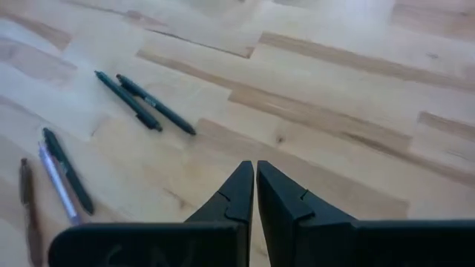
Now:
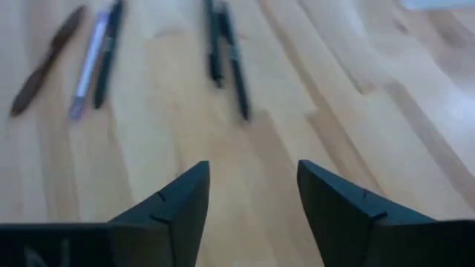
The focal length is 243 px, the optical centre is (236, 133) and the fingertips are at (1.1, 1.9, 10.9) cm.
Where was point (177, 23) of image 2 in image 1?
[97, 112]
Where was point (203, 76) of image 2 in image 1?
[144, 131]
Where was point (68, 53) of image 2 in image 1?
[41, 197]
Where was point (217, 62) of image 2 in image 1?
[145, 116]
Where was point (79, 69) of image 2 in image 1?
[59, 200]
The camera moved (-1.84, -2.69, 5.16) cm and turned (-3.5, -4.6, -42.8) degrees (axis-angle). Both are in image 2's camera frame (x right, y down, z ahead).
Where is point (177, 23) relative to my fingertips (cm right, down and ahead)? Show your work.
In image 1: (97, 112)
Lens distortion: small
Corrected for the turn = (97, 112) rotated by (3.5, 4.6, 42.8) degrees = (173, 18)
Parallax in y = 18 - 23 = -5 px, too small to triangulate
Depth by eye ~ 26.4 cm
Right of the camera ~ -6.6 cm
Down from the camera ~ -12.1 cm
From the fingertips = (right, down, depth) - fingertips = (-6.6, -12.1, 26.4) - (1.1, 1.9, 10.9) = (-7.7, -14.0, 15.5) cm
Between the fingers? no
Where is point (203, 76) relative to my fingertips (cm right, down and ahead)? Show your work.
In image 1: (144, 131)
Lens distortion: small, but there's too little parallax to triangulate reliably
Depth by eye ~ 23.8 cm
Right of the camera = (x - centre x) * depth / focal length = (203 - 236) * 23.8 / 243 = -3.2 cm
Down from the camera = (y - centre y) * depth / focal length = (76 - 133) * 23.8 / 243 = -5.6 cm
From the fingertips = (right, down, depth) - fingertips = (-3.2, -5.6, 23.8) - (1.1, 1.9, 10.9) = (-4.3, -7.5, 12.9) cm
Between the fingers? no
